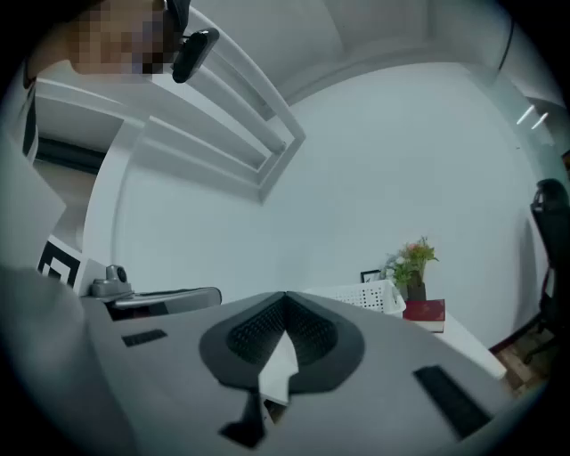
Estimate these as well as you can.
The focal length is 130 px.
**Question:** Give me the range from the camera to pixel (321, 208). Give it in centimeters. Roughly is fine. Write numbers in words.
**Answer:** Eighty-two centimetres

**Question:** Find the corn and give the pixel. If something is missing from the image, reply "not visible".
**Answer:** not visible

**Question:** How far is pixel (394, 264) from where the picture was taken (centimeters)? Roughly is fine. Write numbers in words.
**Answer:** Fifty-one centimetres

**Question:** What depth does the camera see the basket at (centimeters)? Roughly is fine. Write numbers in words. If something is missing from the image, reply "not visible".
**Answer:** Forty-two centimetres

